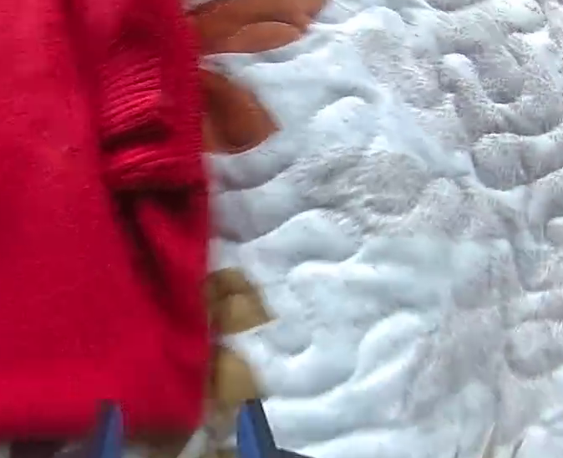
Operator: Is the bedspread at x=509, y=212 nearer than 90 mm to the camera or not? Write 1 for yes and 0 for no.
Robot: 0
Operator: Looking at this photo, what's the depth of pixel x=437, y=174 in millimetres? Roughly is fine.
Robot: 147 mm, roughly.
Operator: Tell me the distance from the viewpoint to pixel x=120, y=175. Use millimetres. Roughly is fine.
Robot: I'd estimate 151 mm.
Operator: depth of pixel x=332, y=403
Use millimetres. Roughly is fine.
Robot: Roughly 141 mm from the viewpoint.
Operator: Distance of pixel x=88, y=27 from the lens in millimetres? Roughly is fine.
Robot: The camera is 161 mm from pixel x=88, y=27.
